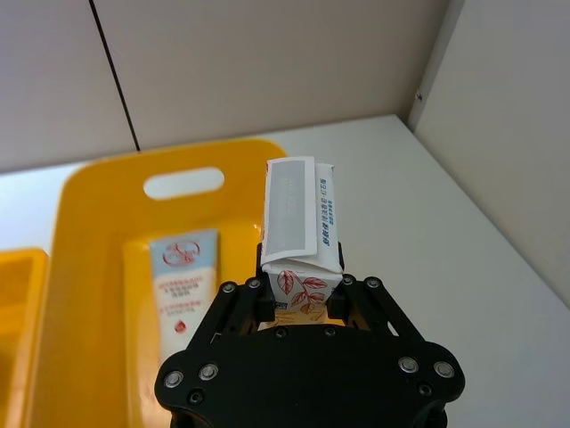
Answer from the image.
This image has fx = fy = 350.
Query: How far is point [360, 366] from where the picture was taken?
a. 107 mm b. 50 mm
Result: a
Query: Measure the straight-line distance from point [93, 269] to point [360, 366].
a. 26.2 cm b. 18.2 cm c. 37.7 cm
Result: a
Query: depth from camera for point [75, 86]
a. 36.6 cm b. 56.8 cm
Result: a
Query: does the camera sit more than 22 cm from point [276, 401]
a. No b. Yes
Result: a
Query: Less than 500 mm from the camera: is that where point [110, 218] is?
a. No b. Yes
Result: b
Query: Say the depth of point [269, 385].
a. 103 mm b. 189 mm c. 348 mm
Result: a
